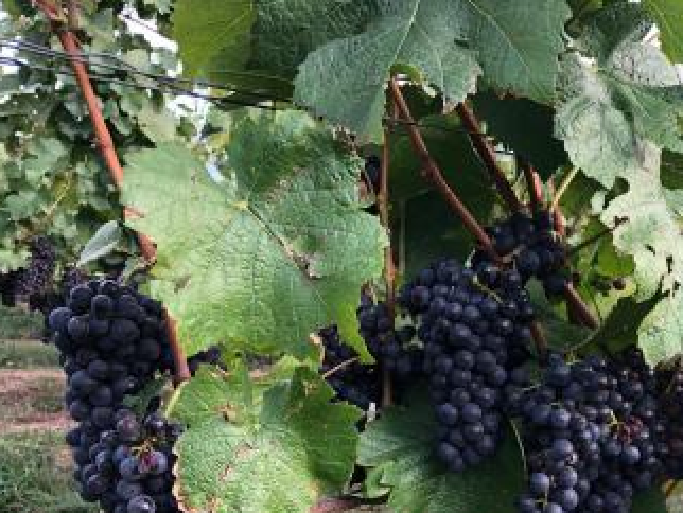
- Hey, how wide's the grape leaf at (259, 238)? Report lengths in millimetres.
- about 142 millimetres
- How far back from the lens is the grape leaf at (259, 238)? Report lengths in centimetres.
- about 82.1 centimetres
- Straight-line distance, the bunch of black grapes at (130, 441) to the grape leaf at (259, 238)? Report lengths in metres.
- about 0.138 metres
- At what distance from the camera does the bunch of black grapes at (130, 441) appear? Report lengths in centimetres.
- about 85.1 centimetres
